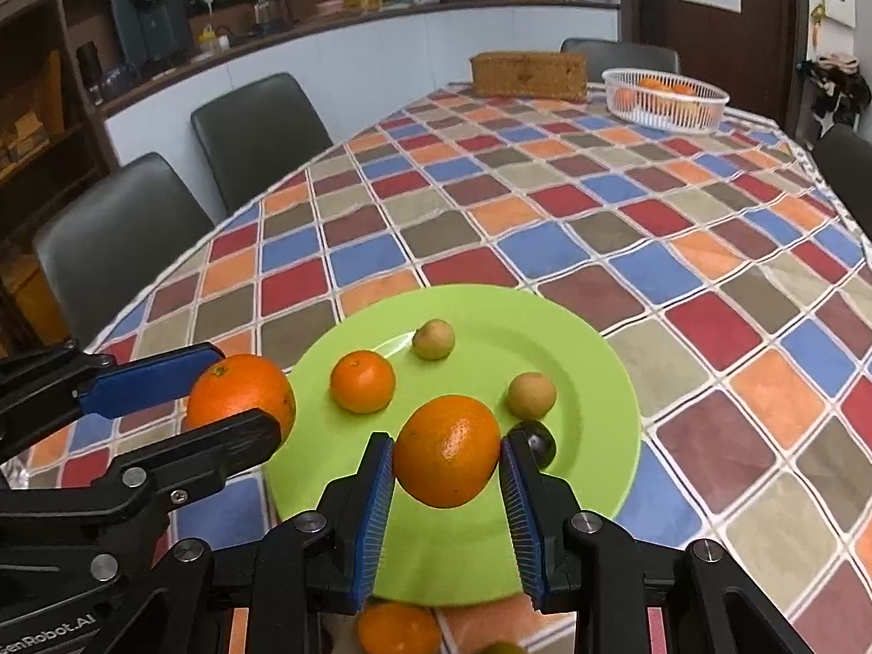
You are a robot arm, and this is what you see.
Input: Width across the mandarin at (364,381), please. Answer in mm.
Output: 41 millimetres
Input: Measure how far the plate at (583,353) and the brown box at (529,67) are from each other. Answer in mm.
Output: 772 millimetres
Input: what depth is the white basket at (664,97) at
Answer in mm.
Output: 575 millimetres
